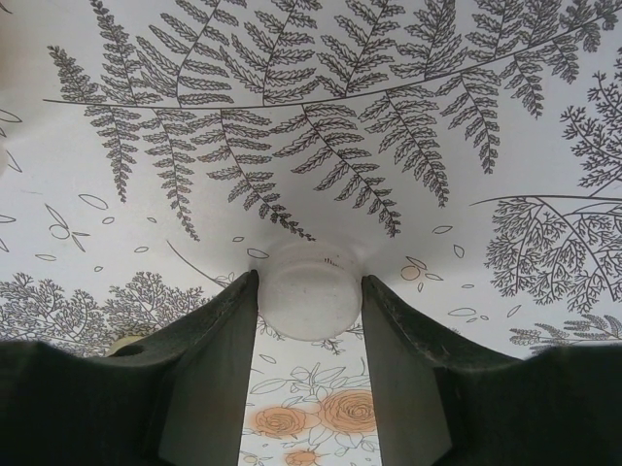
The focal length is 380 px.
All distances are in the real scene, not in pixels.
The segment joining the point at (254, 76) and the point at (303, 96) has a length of 1.5 cm.
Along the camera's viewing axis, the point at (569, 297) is 15.3 cm out.
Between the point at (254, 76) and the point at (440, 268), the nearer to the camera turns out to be the point at (254, 76).
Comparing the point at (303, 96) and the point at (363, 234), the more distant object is the point at (363, 234).
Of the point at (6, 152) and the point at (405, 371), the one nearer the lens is the point at (405, 371).
